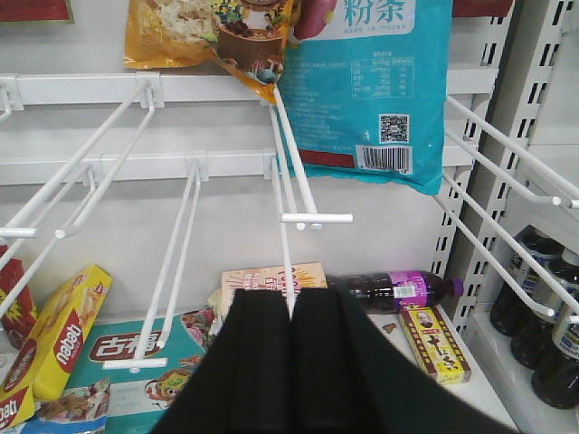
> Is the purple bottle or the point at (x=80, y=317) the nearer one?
the point at (x=80, y=317)
